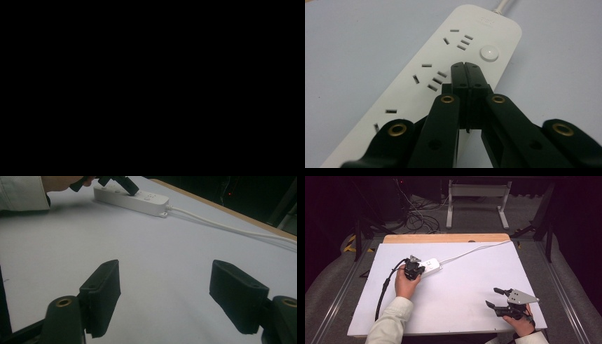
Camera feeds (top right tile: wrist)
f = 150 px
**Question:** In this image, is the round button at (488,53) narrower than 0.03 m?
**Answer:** yes

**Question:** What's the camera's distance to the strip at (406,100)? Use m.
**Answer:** Approximately 0.112 m.

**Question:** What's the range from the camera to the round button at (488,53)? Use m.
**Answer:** 0.127 m.

